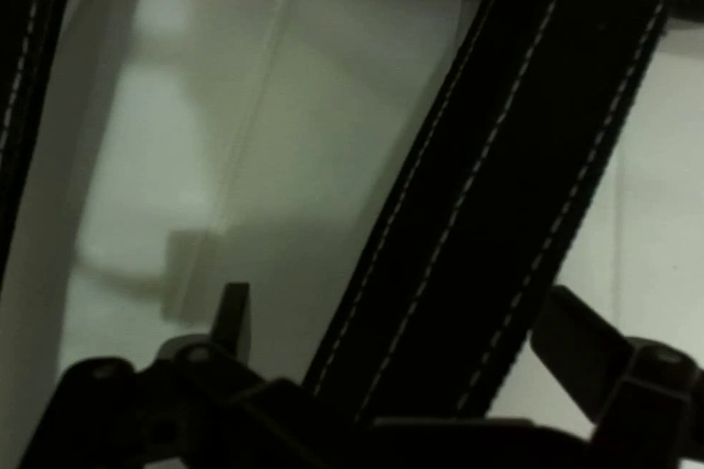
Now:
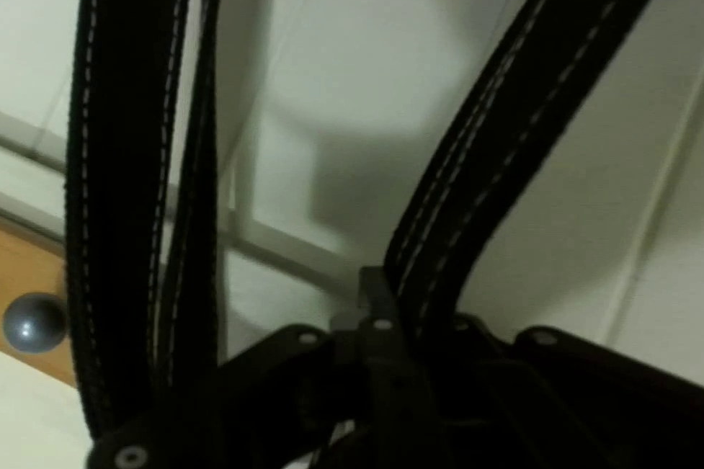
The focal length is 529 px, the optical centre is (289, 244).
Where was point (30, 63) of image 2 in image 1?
out of view
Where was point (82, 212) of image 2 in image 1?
moved
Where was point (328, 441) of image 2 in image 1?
on the gripper
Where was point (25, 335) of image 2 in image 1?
out of view
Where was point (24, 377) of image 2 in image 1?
out of view
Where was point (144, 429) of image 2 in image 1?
on the gripper
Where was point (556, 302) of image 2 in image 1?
out of view
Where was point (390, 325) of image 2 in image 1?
on the gripper
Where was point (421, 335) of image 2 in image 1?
on the gripper
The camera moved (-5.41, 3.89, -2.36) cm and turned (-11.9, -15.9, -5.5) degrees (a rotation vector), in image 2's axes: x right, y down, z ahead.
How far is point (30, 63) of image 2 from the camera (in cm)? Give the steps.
Match in image 1: out of view, so can't triangulate
Estimated depth ≈ 23.9 cm
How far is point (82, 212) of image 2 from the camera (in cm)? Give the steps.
Match in image 1: it moved, so can't triangulate
Estimated depth ≈ 13.1 cm
